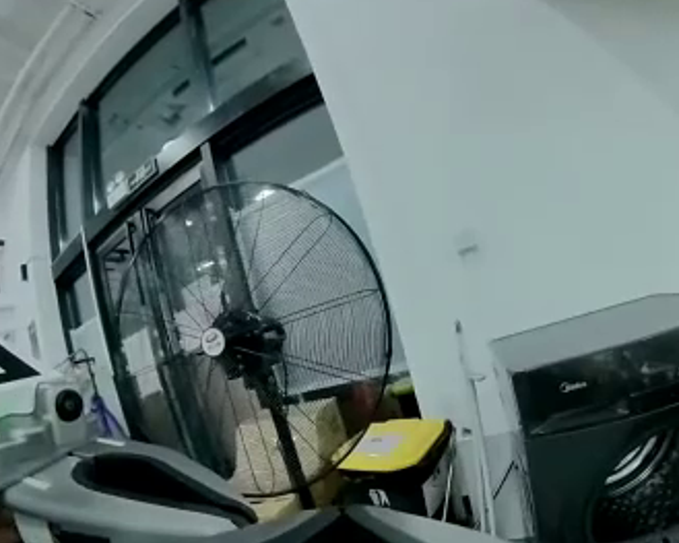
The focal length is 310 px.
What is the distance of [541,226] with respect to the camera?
45.41 inches

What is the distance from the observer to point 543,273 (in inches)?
44.57

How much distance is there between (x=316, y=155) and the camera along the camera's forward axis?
1.974 m

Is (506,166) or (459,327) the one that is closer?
(459,327)

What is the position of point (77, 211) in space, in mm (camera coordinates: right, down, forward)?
(-2772, -798, 2887)

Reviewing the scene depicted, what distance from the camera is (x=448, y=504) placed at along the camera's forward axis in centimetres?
93.1

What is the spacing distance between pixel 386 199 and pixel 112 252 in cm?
254.7

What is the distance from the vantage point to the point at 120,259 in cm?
250.9

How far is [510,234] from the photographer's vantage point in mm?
1193

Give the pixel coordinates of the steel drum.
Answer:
(659, 471)

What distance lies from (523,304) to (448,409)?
53.5cm

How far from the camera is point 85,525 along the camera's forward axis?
0.071 meters

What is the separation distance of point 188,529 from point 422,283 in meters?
1.272

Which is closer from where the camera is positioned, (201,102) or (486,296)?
(486,296)

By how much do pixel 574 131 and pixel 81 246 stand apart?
378.4cm

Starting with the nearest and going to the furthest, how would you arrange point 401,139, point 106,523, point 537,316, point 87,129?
point 106,523
point 537,316
point 401,139
point 87,129

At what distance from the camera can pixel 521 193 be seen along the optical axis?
1.194 metres

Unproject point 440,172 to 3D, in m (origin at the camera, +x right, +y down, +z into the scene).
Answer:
(0.417, -0.428, 1.313)
